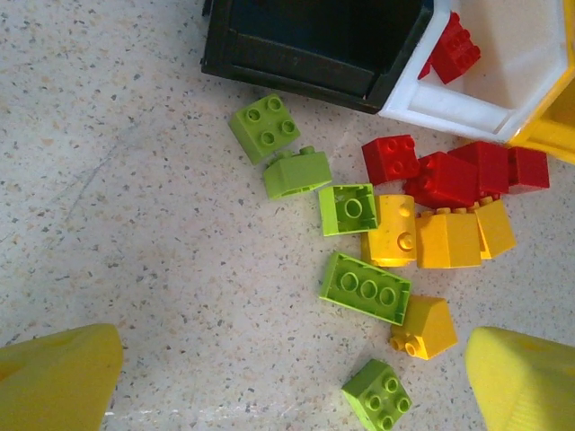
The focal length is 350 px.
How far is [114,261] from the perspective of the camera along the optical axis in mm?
191

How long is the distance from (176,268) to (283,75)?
130 mm

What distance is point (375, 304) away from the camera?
0.787 ft

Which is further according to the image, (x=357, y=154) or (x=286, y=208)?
(x=357, y=154)

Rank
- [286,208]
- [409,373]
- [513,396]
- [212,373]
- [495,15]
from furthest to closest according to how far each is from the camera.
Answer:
1. [495,15]
2. [409,373]
3. [286,208]
4. [212,373]
5. [513,396]

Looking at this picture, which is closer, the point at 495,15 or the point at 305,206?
the point at 305,206

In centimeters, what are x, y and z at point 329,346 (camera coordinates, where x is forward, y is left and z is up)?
(23.2, -2.8, -8.7)

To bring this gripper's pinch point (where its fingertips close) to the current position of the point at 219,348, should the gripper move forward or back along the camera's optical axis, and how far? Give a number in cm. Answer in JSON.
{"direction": "forward", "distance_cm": 11.2}

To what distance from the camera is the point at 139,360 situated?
18.9 centimetres

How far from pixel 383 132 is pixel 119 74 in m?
0.188

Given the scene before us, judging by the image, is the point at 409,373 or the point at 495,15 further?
the point at 495,15

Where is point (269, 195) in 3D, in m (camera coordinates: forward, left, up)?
(0.224, 0.011, 0.013)

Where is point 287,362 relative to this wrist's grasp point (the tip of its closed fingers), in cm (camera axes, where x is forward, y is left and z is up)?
(12.7, 0.2, -5.9)

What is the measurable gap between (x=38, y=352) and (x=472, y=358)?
103mm

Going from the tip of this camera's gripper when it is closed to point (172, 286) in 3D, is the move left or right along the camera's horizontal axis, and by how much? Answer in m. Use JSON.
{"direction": "left", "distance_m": 0.067}

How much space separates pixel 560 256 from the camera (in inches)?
13.20

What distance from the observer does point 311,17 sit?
255mm

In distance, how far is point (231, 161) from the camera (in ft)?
0.731

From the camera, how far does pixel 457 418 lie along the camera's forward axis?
0.869 feet

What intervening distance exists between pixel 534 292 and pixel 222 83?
1.055 feet

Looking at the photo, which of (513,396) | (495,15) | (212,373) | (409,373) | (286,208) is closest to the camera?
(513,396)

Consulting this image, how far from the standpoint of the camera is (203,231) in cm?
21.1

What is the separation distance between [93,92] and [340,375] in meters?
0.233

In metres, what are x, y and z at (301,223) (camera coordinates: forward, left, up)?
(0.236, -0.009, -0.005)

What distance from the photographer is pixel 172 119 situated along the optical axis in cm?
21.2

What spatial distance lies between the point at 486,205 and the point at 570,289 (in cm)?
16.5

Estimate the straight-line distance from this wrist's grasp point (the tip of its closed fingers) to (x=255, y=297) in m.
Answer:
0.128
